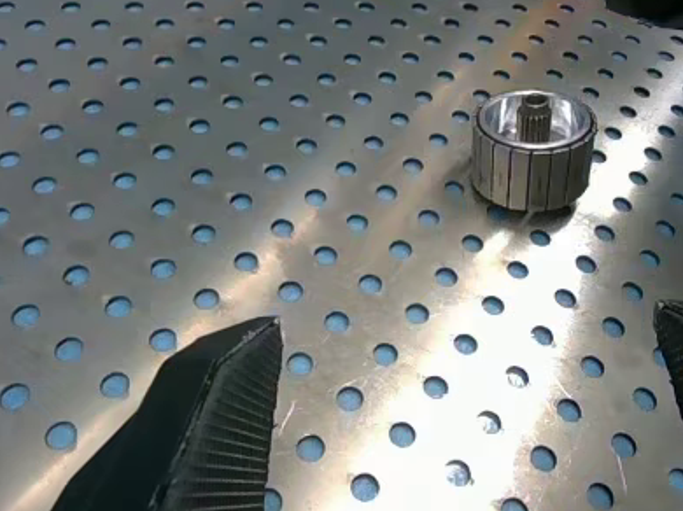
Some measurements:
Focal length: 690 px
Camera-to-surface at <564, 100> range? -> 24.4 cm.
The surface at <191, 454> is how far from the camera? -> 7.1 cm.
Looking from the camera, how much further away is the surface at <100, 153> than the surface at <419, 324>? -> 3.3 cm.
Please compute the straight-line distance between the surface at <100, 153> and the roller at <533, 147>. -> 15.2 cm.
